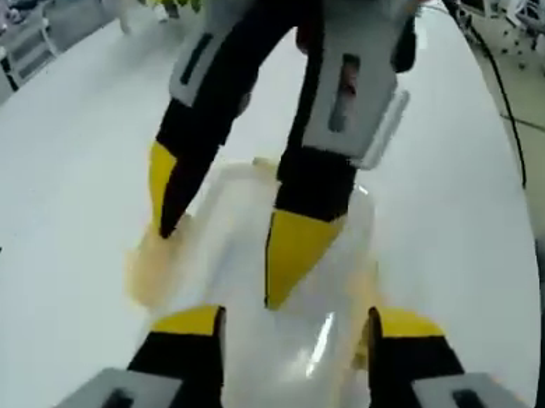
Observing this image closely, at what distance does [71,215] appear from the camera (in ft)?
0.955

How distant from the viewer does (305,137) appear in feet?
0.311

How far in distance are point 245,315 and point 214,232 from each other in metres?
0.082

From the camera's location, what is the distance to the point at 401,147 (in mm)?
303

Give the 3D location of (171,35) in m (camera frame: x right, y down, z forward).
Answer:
(-0.260, -0.402, 0.609)

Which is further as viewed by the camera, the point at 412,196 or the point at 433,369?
the point at 412,196

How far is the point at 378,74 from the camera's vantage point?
3.23 inches

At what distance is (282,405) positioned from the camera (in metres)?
0.170

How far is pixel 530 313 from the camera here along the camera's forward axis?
0.168 meters

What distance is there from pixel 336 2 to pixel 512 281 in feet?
0.852

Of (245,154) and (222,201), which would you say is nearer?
(222,201)

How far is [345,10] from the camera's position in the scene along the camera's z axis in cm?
8.3

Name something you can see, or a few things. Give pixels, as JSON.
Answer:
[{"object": "clear container", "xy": [274, 343]}, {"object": "white tabletop", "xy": [38, 229]}]

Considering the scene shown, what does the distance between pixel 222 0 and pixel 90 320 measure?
267 mm

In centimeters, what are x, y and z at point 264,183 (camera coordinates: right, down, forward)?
(-0.8, -2.0, 29.0)

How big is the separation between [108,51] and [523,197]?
919 mm

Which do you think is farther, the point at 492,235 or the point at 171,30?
the point at 171,30

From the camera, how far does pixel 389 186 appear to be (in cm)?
27.3
